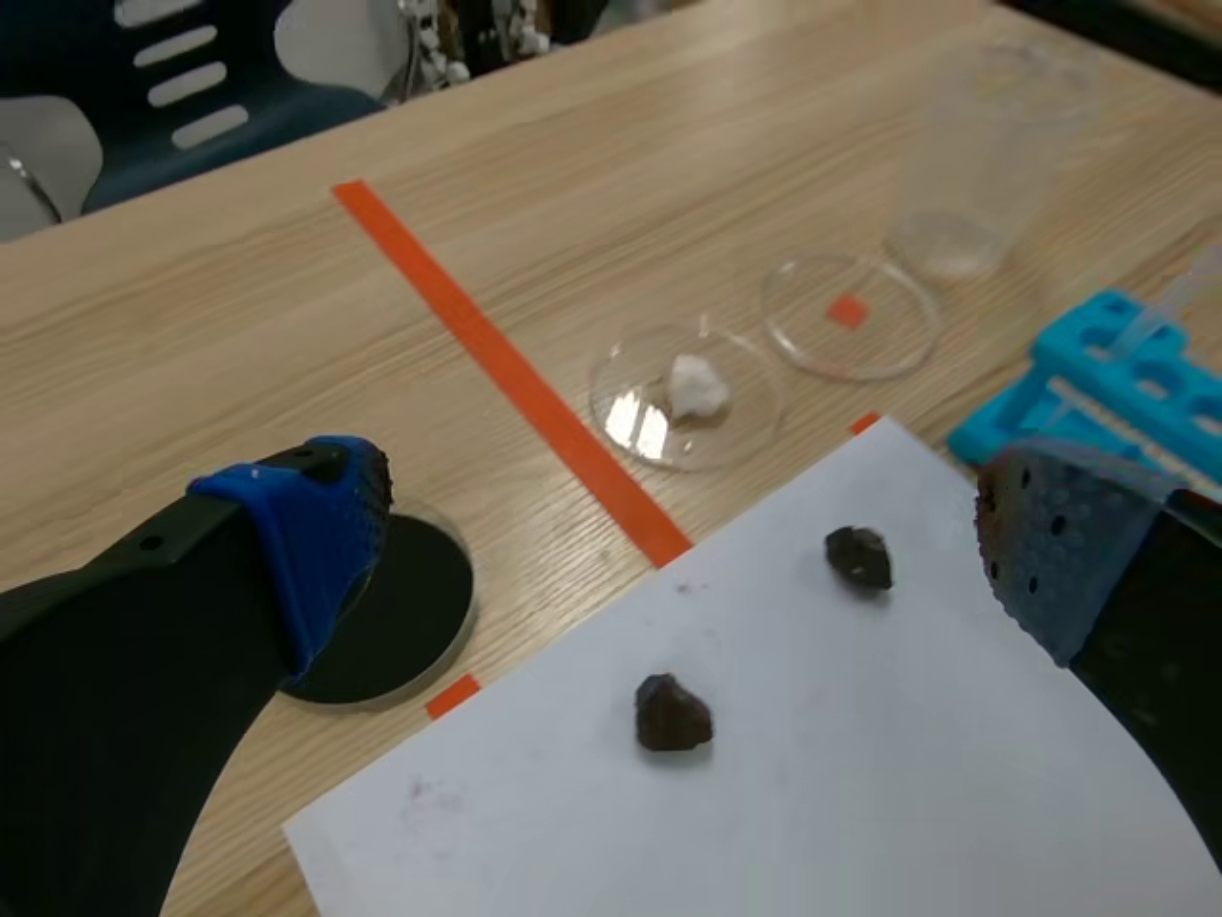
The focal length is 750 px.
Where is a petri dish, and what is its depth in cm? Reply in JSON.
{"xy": [846, 316], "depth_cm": 39.1}
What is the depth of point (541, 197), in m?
0.449
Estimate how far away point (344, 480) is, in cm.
9.8
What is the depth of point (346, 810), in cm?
24.7
